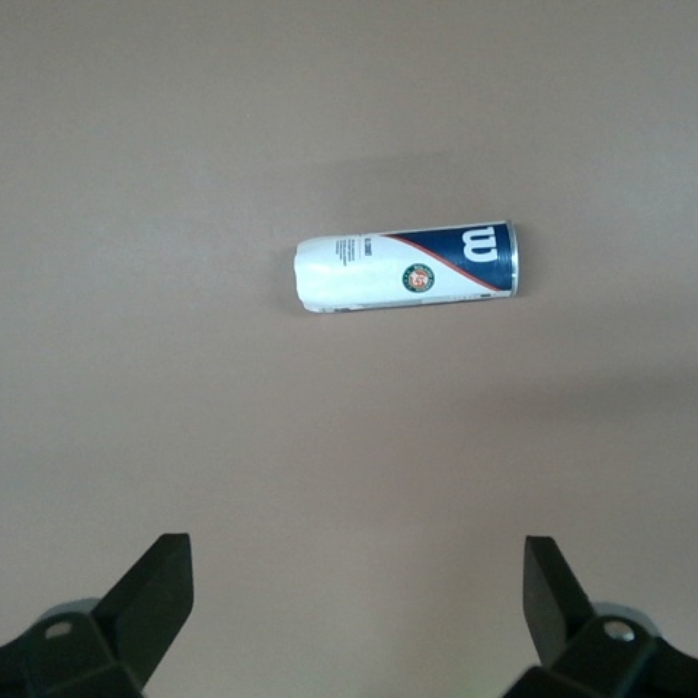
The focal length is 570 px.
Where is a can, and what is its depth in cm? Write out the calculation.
Pixel: (463, 262)
Opposite edges: (298, 277), (516, 258)
Span in the image = sqrt((516 - 298)^2 + (277 - 258)^2) = 219 px
Physical span: about 20.6 cm
Distance from the camera = focal length * physical span / span in the image = 570 * 20.6 / 219 = 53.6 cm
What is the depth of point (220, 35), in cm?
56.9
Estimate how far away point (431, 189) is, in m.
0.58
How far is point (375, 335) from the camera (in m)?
0.61
